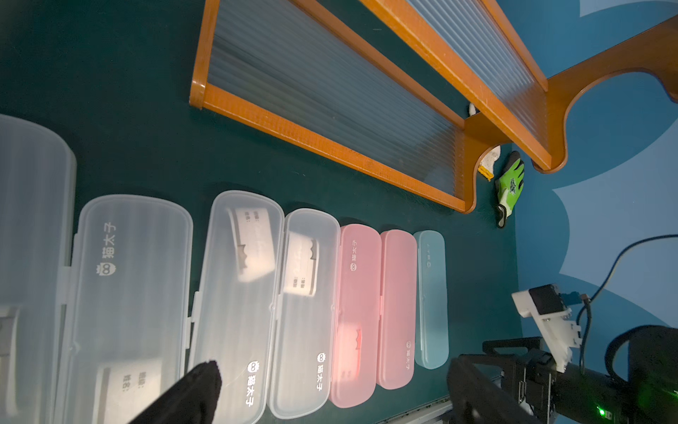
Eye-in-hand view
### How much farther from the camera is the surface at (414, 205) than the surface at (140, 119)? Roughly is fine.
20 centimetres

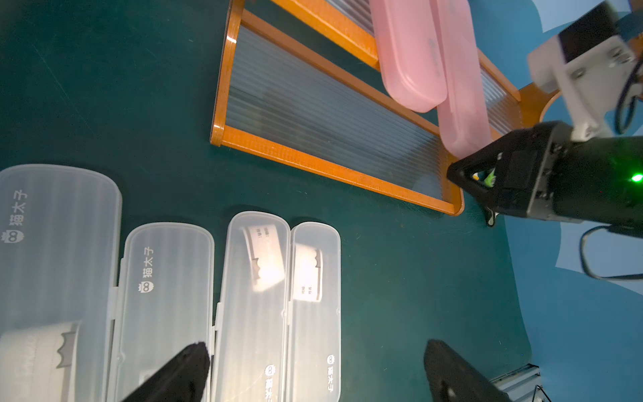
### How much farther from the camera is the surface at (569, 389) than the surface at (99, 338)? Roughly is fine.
35 centimetres

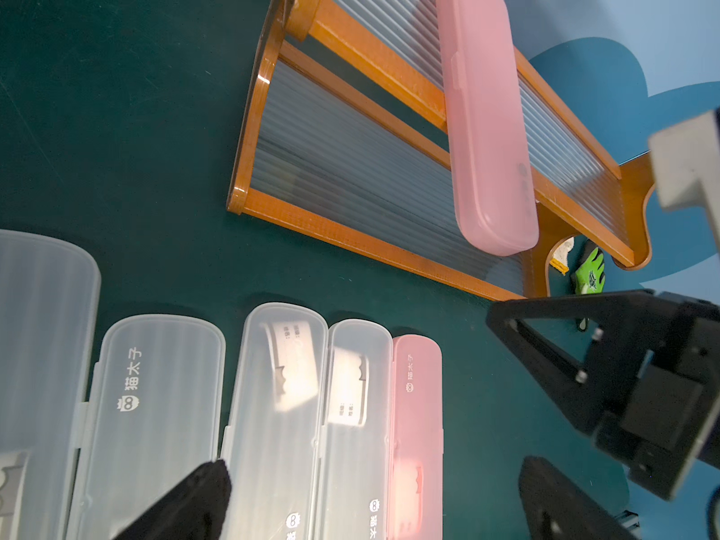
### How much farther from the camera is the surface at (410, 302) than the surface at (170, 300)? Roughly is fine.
12 centimetres

